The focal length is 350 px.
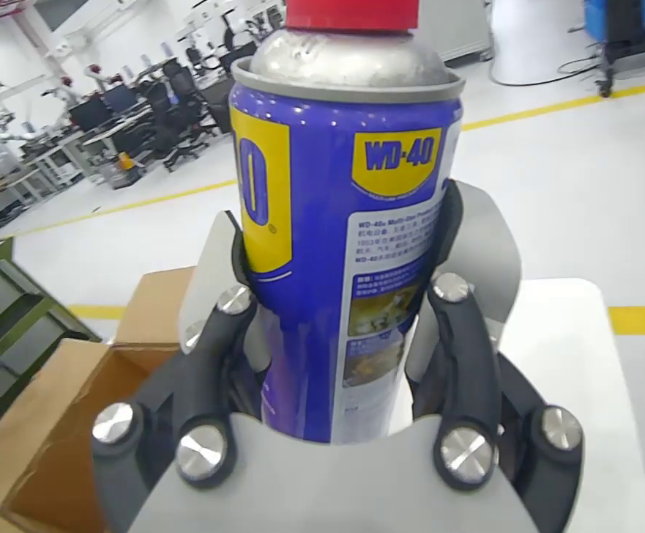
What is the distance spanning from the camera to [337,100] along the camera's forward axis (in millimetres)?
66

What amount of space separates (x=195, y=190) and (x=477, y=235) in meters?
3.828

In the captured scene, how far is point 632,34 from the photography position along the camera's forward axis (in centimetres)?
160.3

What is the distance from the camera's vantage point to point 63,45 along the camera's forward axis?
581.3 centimetres

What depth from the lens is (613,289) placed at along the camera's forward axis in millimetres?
1058

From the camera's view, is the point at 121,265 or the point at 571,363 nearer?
the point at 571,363

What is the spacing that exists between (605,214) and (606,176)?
0.813 feet

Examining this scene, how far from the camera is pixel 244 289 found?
0.302 ft

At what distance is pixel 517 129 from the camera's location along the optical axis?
6.185 feet

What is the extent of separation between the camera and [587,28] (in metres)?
2.211

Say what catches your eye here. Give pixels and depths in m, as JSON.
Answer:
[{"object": "can", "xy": [348, 168], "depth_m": 0.072}, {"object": "box", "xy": [61, 397], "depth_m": 0.539}]

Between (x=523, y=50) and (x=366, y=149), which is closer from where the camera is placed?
(x=366, y=149)

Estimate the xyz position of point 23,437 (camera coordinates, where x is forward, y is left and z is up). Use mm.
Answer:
(509, 410, -234)

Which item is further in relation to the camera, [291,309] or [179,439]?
[291,309]

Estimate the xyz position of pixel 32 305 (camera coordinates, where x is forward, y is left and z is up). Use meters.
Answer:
(1.680, 1.346, -0.181)

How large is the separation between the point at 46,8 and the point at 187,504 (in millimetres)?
8963

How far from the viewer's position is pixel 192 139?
4.840 metres

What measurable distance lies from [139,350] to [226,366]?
53.1cm
